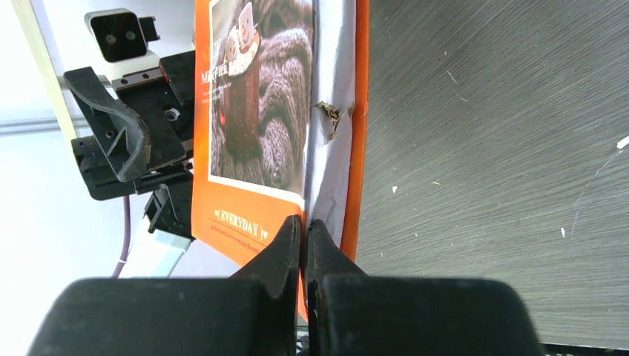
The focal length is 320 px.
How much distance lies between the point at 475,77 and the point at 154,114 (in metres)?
0.300

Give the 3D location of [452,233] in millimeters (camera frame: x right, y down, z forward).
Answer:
(158, 58, 355)

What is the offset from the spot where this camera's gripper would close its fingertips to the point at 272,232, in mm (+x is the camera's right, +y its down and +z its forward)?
(-16, 8, 14)

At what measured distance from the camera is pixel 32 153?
2.631 feet

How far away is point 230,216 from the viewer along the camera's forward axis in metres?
0.207

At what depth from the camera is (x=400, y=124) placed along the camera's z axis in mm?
384

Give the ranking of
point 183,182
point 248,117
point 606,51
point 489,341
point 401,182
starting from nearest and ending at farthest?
1. point 489,341
2. point 248,117
3. point 606,51
4. point 183,182
5. point 401,182

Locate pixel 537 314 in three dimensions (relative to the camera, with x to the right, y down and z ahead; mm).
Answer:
(212, 124, 296)

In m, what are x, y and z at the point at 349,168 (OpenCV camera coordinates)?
(0.016, -0.006, 0.136)

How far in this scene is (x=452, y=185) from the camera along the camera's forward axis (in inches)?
13.48

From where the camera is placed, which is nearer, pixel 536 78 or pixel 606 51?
pixel 606 51

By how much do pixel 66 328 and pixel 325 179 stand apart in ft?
0.341

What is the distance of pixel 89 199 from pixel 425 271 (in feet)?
2.741

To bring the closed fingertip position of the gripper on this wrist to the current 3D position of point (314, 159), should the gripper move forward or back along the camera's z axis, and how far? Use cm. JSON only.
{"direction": "back", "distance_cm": 2.0}

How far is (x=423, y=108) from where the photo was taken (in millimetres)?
353

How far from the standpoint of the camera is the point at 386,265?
459 mm

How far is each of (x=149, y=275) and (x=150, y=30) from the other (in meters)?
0.282

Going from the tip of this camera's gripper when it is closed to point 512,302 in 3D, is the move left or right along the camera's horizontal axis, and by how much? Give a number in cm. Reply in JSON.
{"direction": "right", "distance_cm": 2.4}

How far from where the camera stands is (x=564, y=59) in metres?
0.240

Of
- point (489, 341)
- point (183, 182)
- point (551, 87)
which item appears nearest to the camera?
point (489, 341)

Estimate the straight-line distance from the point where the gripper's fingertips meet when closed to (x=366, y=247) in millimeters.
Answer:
360

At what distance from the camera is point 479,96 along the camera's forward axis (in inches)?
11.76

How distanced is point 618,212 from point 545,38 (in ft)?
0.465

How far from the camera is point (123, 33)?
30.1 centimetres

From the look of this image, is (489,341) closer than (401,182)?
Yes

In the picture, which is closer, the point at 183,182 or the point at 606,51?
the point at 606,51

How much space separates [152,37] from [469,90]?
12.55 inches
